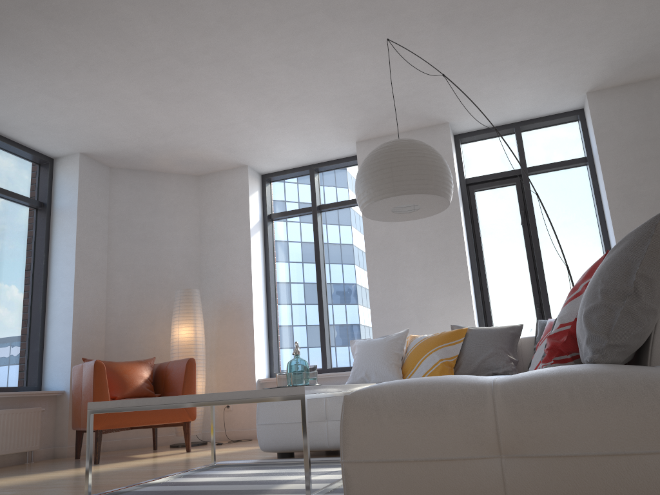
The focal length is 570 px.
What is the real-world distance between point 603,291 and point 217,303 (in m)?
5.07

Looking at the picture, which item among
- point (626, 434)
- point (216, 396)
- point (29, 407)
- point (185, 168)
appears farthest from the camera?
point (185, 168)

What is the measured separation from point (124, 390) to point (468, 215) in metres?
3.70

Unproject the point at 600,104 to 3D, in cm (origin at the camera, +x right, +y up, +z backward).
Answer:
(254, 135, -537)

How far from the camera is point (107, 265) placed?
6.07m

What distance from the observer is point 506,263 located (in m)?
5.81

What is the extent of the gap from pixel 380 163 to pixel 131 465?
2.81m

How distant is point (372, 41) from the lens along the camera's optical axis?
14.4ft

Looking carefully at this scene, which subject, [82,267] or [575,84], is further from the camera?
[82,267]

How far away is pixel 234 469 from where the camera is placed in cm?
336

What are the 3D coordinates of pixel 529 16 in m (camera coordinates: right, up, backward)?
(1.47, 1.71, -4.22)

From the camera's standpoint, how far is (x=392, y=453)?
1461 mm

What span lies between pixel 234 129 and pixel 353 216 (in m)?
1.68

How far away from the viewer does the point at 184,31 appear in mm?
4120

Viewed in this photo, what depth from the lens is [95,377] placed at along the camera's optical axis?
4507 mm

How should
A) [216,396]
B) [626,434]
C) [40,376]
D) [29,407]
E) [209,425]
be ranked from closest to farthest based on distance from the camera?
1. [626,434]
2. [216,396]
3. [29,407]
4. [40,376]
5. [209,425]

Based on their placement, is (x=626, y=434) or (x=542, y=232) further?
(x=542, y=232)

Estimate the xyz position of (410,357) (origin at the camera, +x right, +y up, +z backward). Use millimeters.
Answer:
(606, -829, -4313)

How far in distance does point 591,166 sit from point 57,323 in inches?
214

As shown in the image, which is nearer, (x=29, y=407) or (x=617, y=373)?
(x=617, y=373)

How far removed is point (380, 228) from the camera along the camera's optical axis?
585cm

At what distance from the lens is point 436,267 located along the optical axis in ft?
18.3

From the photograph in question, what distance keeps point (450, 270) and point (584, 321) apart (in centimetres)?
381
